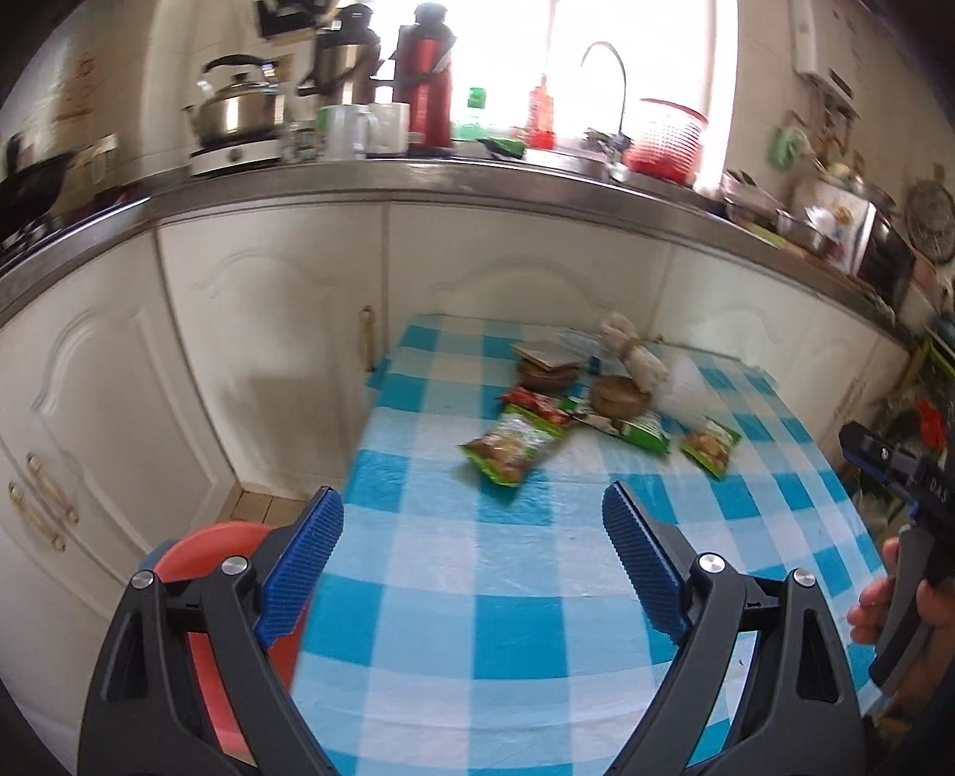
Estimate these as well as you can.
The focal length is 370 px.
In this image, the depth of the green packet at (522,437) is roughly 12in.
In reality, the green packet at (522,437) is 2in wide.
